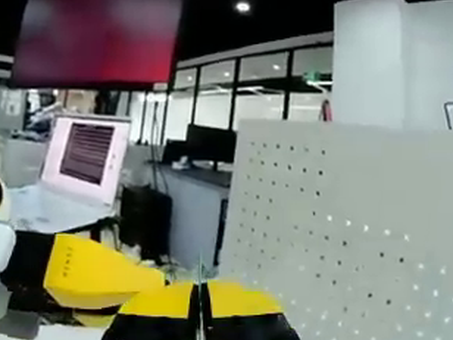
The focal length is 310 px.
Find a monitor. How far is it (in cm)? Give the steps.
Location: (86, 155)
Opposite edges: (76, 195), (95, 116)
Size in pixels = √((95 - 76)² + (195 - 116)²) = 81 px
True size ≈ 22.6 cm
Distance = focal length × true size / size in pixels = 310 × 22.6 / 81 = 86.5 cm
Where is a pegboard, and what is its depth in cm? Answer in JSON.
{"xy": [425, 228], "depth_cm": 24.9}
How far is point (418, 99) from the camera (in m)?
2.19
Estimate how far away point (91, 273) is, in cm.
10.8
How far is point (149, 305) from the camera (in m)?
0.08
